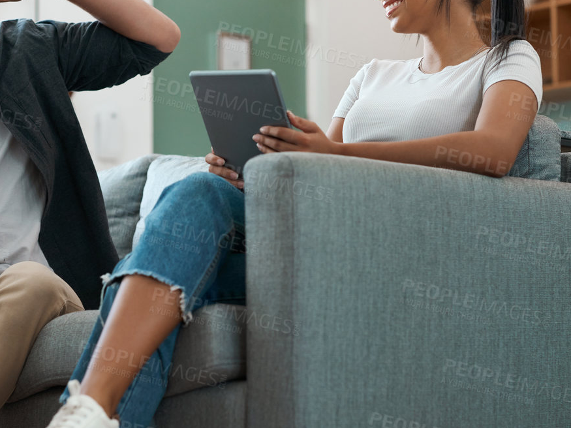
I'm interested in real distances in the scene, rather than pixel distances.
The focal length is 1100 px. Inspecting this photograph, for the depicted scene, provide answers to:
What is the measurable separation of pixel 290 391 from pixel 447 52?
2.66ft

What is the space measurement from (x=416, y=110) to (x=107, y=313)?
680mm

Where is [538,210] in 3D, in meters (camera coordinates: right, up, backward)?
(0.36, 0.00, -1.63)

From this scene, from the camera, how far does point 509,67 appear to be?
5.65 ft

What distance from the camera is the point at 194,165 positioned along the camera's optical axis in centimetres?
234

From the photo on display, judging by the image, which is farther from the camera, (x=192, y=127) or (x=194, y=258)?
(x=192, y=127)

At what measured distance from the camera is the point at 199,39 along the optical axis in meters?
4.70

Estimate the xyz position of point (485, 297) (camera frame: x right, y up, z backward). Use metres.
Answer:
(0.28, -0.12, -1.55)

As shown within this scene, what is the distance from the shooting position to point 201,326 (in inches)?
54.5

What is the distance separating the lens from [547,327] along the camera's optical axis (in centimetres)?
164

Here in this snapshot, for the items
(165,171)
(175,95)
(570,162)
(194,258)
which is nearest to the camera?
(194,258)

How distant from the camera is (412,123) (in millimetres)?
1824

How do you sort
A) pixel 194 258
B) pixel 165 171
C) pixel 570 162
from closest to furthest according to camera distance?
pixel 194 258 → pixel 570 162 → pixel 165 171

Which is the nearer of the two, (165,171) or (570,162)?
(570,162)

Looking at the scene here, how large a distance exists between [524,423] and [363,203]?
431mm

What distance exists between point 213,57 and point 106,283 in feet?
11.2

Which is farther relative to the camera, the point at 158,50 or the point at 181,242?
the point at 158,50

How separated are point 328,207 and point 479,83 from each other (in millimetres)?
521

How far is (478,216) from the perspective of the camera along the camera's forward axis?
1544 mm

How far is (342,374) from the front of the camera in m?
1.37

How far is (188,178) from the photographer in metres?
1.48

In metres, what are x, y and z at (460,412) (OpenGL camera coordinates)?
(0.23, -0.27, -1.50)

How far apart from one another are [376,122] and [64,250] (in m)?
0.60
